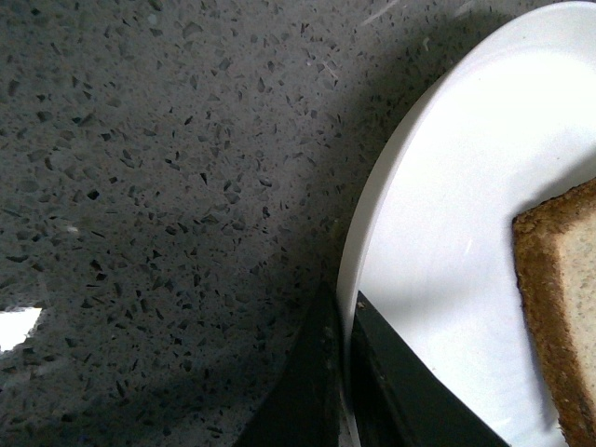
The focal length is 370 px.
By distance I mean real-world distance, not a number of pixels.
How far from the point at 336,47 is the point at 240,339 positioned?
0.083 meters

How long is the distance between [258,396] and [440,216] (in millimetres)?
75

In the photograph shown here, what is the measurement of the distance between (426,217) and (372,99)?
3.9 cm

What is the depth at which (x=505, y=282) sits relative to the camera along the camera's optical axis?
133 mm

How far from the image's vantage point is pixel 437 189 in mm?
114

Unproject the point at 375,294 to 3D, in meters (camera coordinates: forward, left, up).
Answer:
(0.107, -0.022, -0.019)

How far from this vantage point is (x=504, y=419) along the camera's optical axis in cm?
13.6

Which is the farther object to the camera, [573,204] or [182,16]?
[573,204]

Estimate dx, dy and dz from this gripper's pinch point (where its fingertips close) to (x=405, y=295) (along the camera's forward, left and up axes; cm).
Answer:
(1.0, -2.2, -0.2)

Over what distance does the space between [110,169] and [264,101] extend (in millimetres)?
40

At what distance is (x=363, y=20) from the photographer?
10.7cm

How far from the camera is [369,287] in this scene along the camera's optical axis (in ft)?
0.346

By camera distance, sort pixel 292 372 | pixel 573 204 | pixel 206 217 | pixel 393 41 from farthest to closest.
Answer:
pixel 573 204 > pixel 393 41 > pixel 206 217 > pixel 292 372

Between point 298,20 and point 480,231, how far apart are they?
0.286 feet

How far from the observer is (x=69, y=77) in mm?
74

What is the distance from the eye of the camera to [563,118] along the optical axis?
0.462ft

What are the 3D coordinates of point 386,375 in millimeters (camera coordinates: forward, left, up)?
(67, -16, -26)

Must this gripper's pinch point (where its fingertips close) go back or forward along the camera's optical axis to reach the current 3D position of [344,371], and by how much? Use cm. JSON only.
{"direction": "back", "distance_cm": 1.8}

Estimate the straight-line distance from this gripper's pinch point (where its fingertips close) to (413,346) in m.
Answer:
0.033

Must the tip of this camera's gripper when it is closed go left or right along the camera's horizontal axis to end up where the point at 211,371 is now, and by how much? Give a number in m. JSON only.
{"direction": "left", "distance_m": 0.031}

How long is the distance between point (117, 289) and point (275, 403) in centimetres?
4.3

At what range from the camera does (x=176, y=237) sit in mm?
86

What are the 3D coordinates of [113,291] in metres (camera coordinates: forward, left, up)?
(0.080, 0.040, -0.014)

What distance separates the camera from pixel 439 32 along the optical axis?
12.1 centimetres

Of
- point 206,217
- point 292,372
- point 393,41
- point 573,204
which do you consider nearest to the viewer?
point 292,372

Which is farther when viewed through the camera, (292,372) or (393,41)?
(393,41)

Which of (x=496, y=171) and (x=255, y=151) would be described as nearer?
(x=255, y=151)
